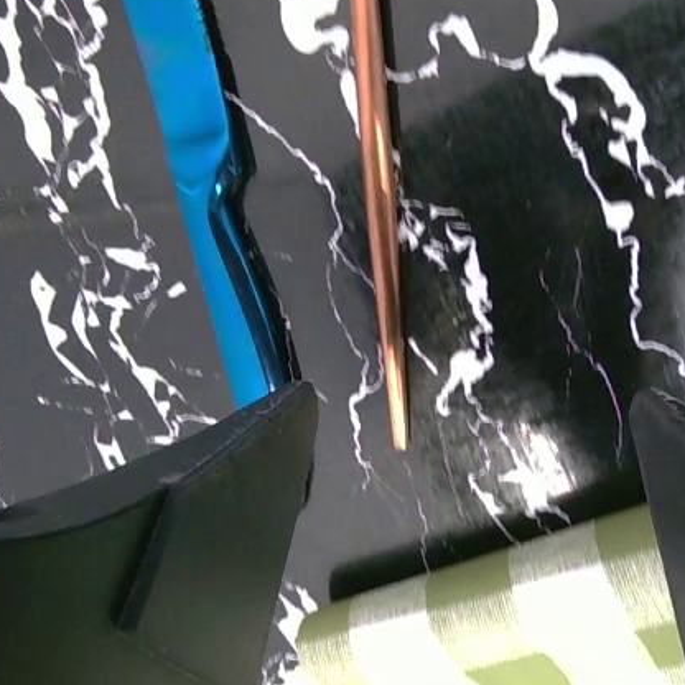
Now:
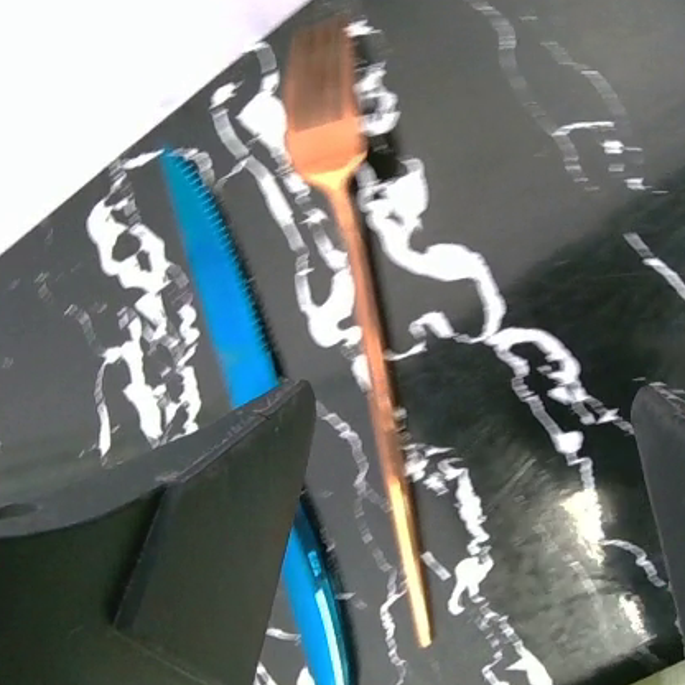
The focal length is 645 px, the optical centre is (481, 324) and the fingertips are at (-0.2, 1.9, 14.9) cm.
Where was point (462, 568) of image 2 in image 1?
[456, 363]
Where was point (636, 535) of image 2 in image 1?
[679, 340]
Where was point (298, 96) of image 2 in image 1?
out of view
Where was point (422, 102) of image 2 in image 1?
out of view
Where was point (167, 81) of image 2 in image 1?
out of view
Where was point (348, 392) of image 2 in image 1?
[327, 120]
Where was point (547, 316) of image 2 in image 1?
[618, 41]
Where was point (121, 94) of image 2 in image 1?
out of view
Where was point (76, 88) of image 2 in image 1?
out of view
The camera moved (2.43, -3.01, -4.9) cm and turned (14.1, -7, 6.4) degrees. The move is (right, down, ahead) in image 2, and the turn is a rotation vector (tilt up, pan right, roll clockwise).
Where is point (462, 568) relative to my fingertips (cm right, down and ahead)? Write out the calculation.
Same point in image 1: (456, 363)
Lens distortion: small
With the camera's turn undone = (456, 363) rotated by (-14.1, 7, -6.4) degrees = (550, 527)
Disparity in x = 550 − 462 = 88 px
Pixels from centre = 550 − 481 = 69 px
Depth = (focal length × move right − pixels from centre × move ahead) / disparity = (645 × 2.43 − 69 × (-4.9)) / 88 = (1567.35 − (-338.1)) / 88 = 1905.45 / 88 = 21.7 cm
Right of the camera = (x − centre x) × depth / focal length = (462 − 481) × 21.7 / 645 = -0.6 cm
Down from the camera = (y − centre y) × depth / focal length = (568 − 324) × 21.7 / 645 = 8.2 cm
From the fingertips = (right, down, depth) − fingertips = (-0.6, 8.2, 21.7) − (-0.2, 1.9, 14.9) = (-0.4, 6.3, 6.8) cm
Between the fingers? no
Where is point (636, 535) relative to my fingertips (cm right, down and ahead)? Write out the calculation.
Same point in image 1: (679, 340)
Lens distortion: small
With the camera's turn undone = (679, 340) rotated by (-14.1, 7, -6.4) degrees = (788, 479)
Disparity in x = 788 − 636 = 152 px
Pixels from centre = 788 − 481 = 307 px
Depth = (focal length × move right − pixels from centre × move ahead) / disparity = (645 × 2.43 − 307 × (-4.9)) / 152 = (1567.35 − (-1504.3)) / 152 = 3071.65 / 152 = 20.2 cm
Right of the camera = (x − centre x) × depth / focal length = (636 − 481) × 20.2 / 645 = 4.9 cm
Down from the camera = (y − centre y) × depth / focal length = (535 − 324) × 20.2 / 645 = 6.6 cm
From the fingertips = (right, down, depth) − fingertips = (4.9, 6.6, 20.2) − (-0.2, 1.9, 14.9) = (5.1, 4.7, 5.3) cm
Between the fingers? no
